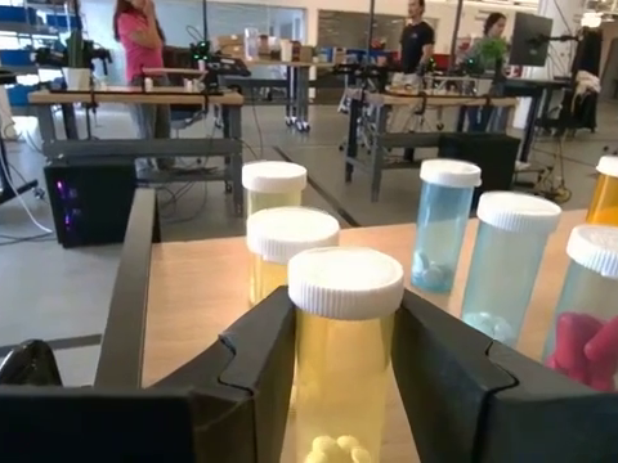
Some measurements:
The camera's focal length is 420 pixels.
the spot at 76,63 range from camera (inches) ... 101.2
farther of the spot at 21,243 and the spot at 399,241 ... spot at 21,243
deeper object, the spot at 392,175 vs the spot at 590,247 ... spot at 392,175
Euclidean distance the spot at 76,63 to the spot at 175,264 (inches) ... 114.6
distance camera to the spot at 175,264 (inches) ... 9.0
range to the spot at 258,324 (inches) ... 3.2
